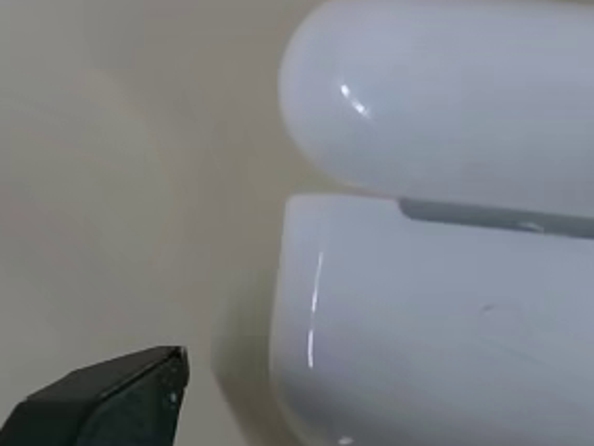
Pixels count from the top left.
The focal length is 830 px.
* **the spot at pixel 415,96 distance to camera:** 8 cm
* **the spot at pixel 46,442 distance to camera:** 7 cm
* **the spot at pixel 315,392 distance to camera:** 9 cm
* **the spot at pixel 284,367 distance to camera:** 9 cm
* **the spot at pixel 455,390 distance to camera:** 8 cm
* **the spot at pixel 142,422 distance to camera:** 8 cm
